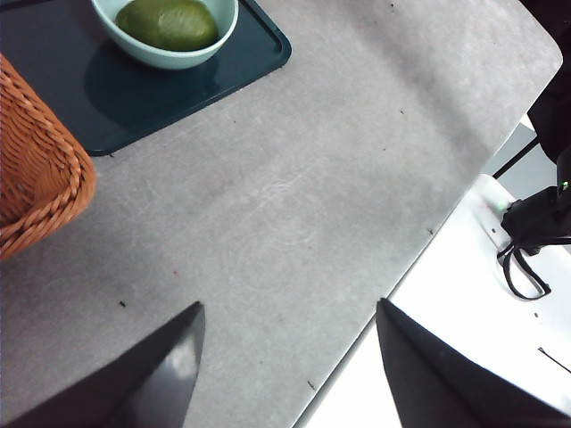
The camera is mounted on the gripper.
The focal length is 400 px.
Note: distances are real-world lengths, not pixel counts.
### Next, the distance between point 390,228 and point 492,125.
Approx. 28.5 cm.

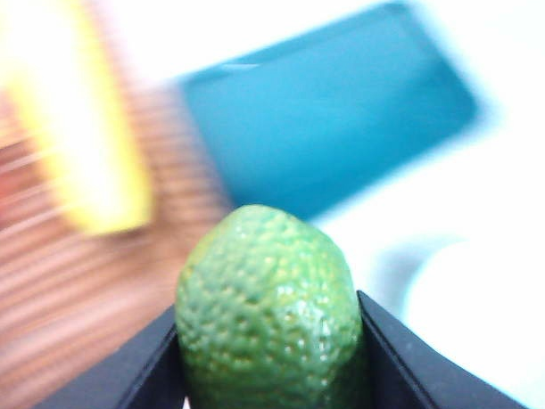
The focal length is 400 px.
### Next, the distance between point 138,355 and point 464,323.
Approx. 29.5 cm.

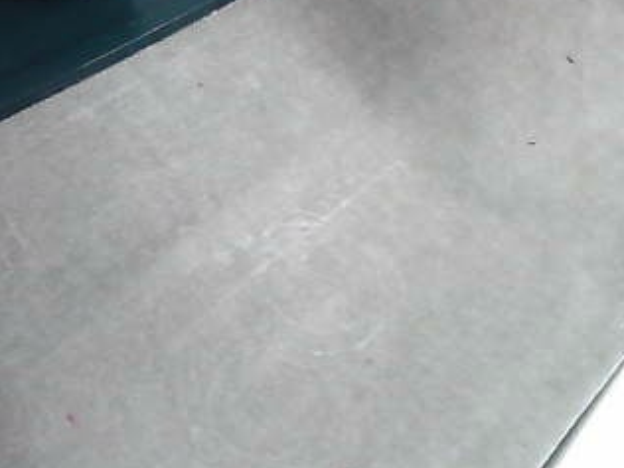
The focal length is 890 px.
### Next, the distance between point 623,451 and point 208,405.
Approx. 19.8 cm.

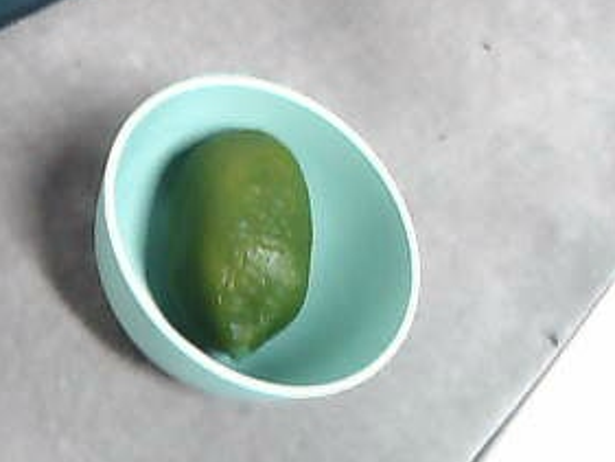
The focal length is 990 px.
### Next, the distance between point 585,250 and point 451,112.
Approx. 9.4 cm.

